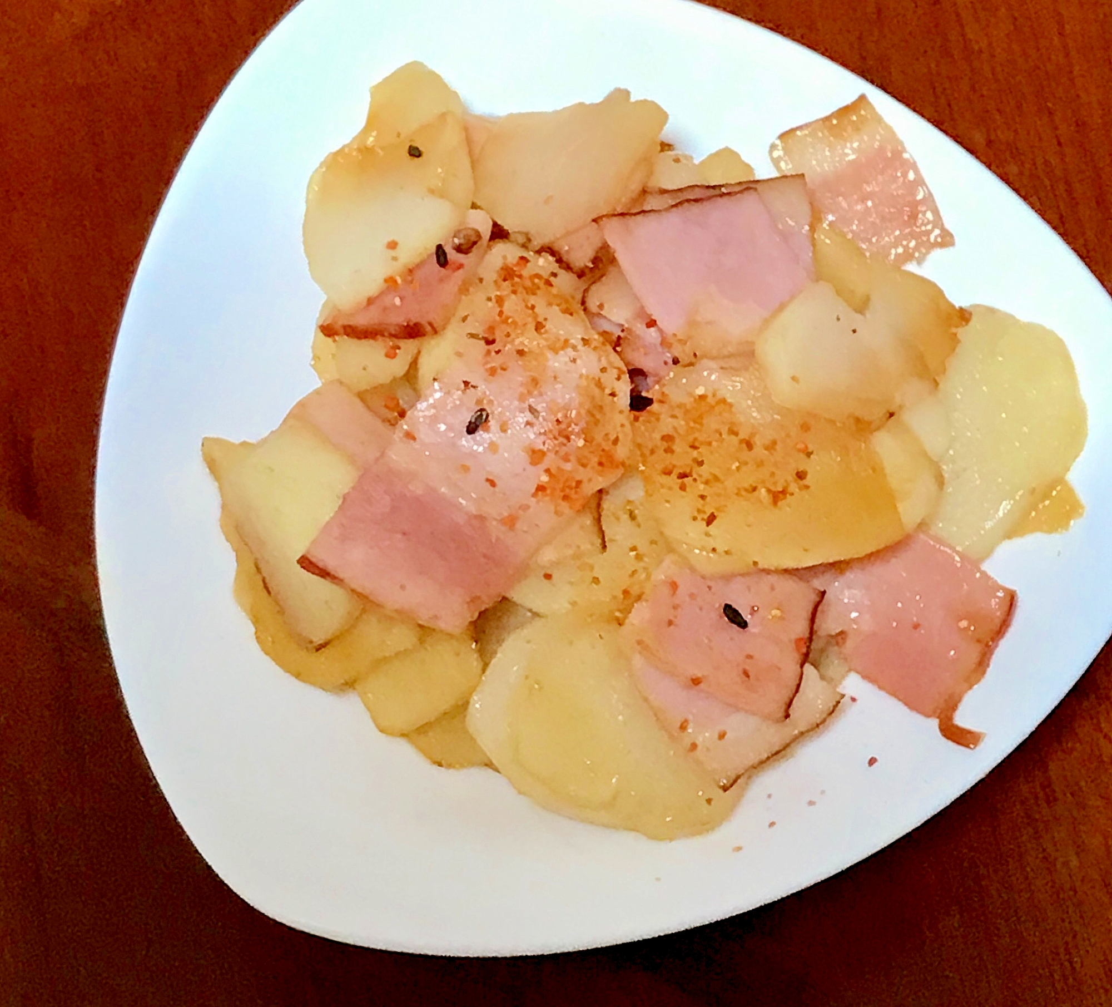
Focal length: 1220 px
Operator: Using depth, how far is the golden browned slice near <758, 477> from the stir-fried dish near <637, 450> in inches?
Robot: Close to 0.9 inches.
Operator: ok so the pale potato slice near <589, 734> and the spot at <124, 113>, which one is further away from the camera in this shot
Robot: The spot at <124, 113> is the more distant one.
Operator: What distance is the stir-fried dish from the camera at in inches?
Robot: I'd estimate 8.7 inches.
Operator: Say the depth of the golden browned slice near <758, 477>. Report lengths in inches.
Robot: Looks like 8.6 inches.
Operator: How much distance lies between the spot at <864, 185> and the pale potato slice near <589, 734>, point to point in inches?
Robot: Straight line: 4.5 inches.
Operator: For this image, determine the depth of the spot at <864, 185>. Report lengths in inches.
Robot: Somewhere near 9.0 inches.
